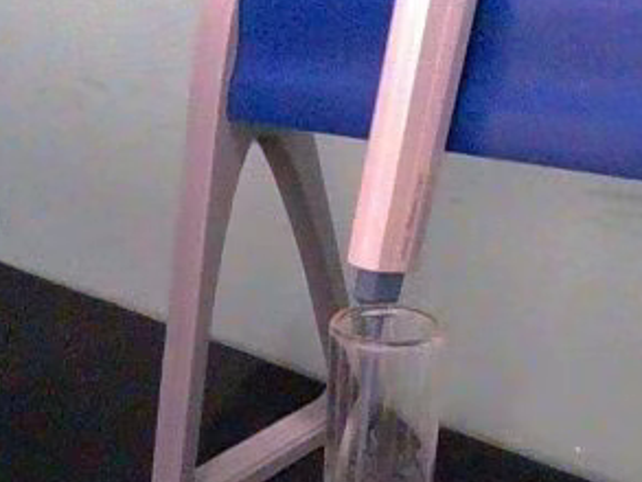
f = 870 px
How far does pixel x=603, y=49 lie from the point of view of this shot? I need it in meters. Roughly 0.290 m from the viewpoint.
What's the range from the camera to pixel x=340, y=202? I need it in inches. About 21.5 in.
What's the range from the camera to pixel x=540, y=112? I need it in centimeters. Roughly 30.4 cm from the viewpoint.
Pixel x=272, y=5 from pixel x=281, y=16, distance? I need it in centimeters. Looks like 0.8 cm.
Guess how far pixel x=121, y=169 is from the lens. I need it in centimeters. Maybe 68.8 cm.
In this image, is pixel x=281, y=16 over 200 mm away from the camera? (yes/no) Yes
